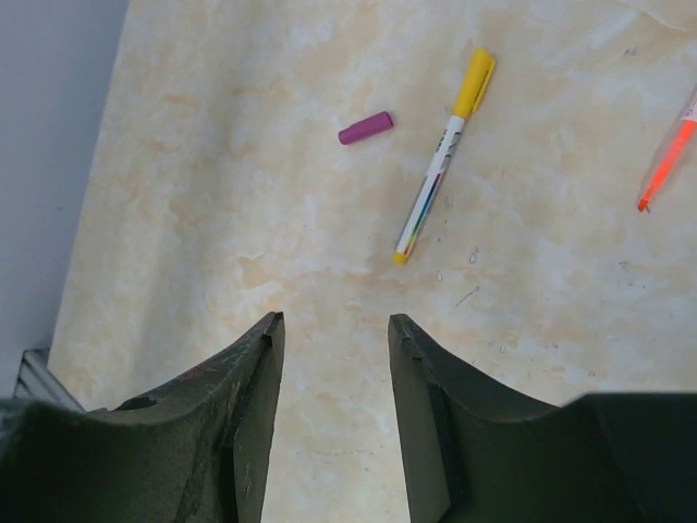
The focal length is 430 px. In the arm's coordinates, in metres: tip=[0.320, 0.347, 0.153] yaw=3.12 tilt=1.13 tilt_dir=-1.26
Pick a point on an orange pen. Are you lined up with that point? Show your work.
Orange pen: at (686, 128)
Going straight down, the gripper lands at: (464, 326)
Error right in the image ~ 0.116 m
Error up in the image ~ 0.095 m
Image right, in the arm's axes = (cos(yaw), sin(yaw)) = (cos(3.12), sin(3.12)) = (-1.000, 0.022)
Image up, in the arm's axes = (-sin(yaw), cos(yaw)) = (-0.022, -1.000)
Move = error right * image right + error up * image up = 0.116 * (-1.000, 0.022) + 0.095 * (-0.022, -1.000) = (-0.118, -0.092) m
New position = tip + move = (0.320, 0.347) + (-0.118, -0.092) = (0.202, 0.255) m
Length of the move = sqrt((-0.118)**2 + (-0.092)**2) = 0.150 m
Lined up (within 0.02 m)? 0.150 >= 0.02, so no
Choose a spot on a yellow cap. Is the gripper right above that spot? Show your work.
Yellow cap: at (482, 64)
Going straight down, the gripper lands at: (464, 326)
Error right in the image ~ 0.024 m
Error up in the image ~ 0.157 m
Image right, in the arm's axes = (cos(yaw), sin(yaw)) = (cos(3.12), sin(3.12)) = (-1.000, 0.022)
Image up, in the arm's axes = (-sin(yaw), cos(yaw)) = (-0.022, -1.000)
Move = error right * image right + error up * image up = 0.024 * (-1.000, 0.022) + 0.157 * (-0.022, -1.000) = (-0.027, -0.156) m
New position = tip + move = (0.320, 0.347) + (-0.027, -0.156) = (0.293, 0.191) m
Length of the move = sqrt((-0.027)**2 + (-0.156)**2) = 0.158 m
Lined up (within 0.02 m)? 0.158 >= 0.02, so no
